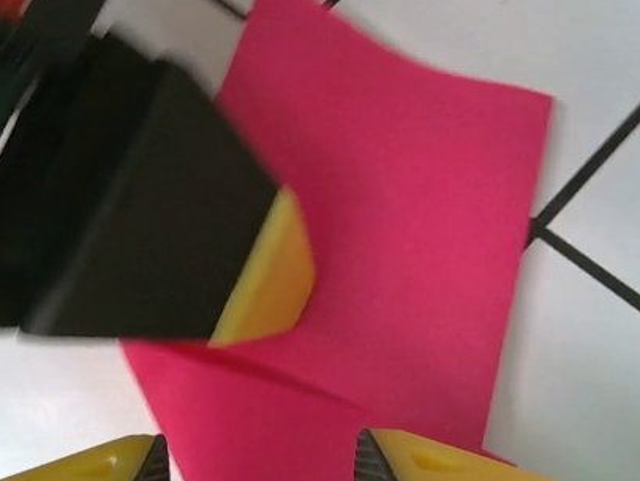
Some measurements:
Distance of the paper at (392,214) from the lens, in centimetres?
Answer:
18.5 centimetres.
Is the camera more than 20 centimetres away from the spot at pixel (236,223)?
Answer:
No.
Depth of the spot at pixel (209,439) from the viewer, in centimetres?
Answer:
16.4 centimetres.
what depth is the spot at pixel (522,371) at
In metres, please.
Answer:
0.167 metres.
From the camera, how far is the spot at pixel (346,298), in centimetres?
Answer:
17.7 centimetres.
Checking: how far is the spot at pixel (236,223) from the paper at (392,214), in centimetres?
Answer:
7.1 centimetres.
